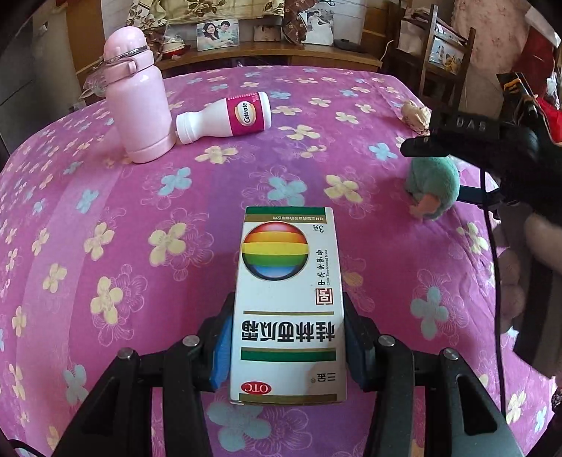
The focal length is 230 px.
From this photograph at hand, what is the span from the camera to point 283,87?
38.1cm

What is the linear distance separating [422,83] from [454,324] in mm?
1359

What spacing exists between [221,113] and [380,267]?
22.0 centimetres

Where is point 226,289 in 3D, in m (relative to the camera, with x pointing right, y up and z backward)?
(-0.037, -0.041, -0.147)

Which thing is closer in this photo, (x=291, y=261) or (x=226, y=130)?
(x=291, y=261)

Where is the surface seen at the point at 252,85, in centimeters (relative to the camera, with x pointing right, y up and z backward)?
(-5.7, 28.6, -38.8)

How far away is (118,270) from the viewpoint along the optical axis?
150 millimetres

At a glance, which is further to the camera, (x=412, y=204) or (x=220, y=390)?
(x=412, y=204)

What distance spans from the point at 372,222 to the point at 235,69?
0.544 meters

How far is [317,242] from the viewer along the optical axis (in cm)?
11.2

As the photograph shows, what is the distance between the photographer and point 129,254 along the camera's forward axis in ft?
0.524

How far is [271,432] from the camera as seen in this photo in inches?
3.62

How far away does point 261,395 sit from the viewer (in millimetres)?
74

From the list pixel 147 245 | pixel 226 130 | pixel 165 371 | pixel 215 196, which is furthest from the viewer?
pixel 226 130

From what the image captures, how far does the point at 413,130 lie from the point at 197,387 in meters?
0.408

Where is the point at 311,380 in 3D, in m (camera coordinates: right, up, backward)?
(0.013, -0.062, -0.078)

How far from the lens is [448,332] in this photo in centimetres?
12.5

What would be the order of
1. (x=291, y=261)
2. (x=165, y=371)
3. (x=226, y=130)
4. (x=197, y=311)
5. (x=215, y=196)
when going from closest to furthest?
(x=165, y=371), (x=291, y=261), (x=197, y=311), (x=215, y=196), (x=226, y=130)

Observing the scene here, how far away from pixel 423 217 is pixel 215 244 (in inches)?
7.50

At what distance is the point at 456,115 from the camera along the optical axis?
10.8 cm

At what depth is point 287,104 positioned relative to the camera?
325mm

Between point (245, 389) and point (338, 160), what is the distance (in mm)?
227

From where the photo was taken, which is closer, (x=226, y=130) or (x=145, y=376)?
(x=145, y=376)
